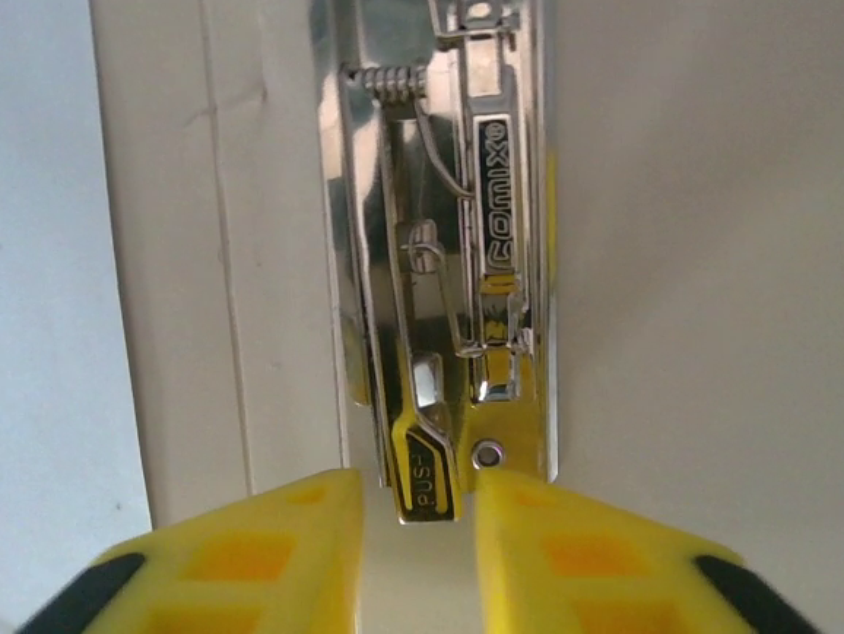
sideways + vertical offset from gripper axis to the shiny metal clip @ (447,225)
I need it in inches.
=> 0.2 to the right, then 1.5 up
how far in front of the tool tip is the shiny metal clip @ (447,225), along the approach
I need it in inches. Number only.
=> 1.0
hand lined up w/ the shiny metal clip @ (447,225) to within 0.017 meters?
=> no
